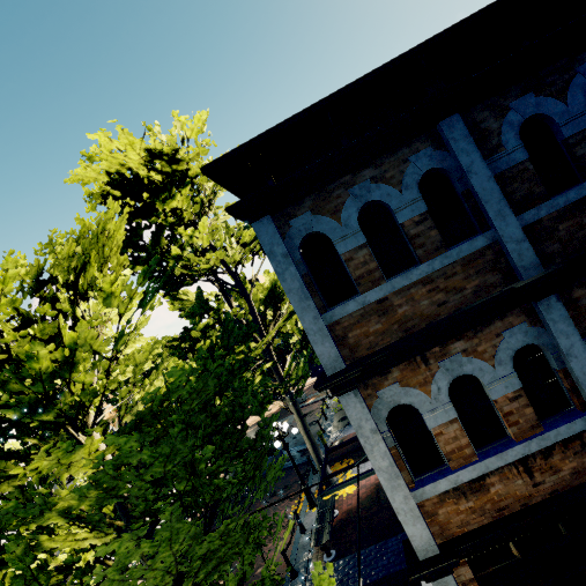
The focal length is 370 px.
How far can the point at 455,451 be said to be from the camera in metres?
5.25

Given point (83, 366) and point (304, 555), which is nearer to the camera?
point (83, 366)

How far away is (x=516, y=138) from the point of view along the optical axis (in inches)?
192

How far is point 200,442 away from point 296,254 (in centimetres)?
301

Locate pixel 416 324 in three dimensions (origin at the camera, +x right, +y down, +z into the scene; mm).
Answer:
(1790, 437, 5253)

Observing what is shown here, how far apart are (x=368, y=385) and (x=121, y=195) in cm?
1321

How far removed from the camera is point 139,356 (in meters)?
7.16

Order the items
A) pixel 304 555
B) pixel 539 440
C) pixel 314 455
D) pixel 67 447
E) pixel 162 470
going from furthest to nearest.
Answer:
pixel 314 455, pixel 304 555, pixel 539 440, pixel 162 470, pixel 67 447

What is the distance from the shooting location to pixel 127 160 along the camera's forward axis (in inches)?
486

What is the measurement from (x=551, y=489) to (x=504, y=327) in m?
2.31

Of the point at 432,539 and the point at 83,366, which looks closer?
the point at 83,366

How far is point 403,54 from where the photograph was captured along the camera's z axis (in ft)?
15.5

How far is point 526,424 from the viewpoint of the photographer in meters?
5.06

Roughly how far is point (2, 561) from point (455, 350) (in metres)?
7.00

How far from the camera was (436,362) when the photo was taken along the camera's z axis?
523 cm

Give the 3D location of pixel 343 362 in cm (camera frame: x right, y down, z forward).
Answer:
(74, 98, 531)

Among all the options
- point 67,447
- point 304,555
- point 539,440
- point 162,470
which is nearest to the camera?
point 67,447

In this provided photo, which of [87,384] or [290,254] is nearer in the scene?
[87,384]

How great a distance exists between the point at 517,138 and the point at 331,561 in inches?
489

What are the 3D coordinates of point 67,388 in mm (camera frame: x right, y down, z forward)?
(-3008, 1268, 5245)

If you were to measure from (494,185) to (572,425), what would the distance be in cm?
343

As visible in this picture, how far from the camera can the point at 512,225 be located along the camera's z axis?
482 cm

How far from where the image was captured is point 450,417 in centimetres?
522
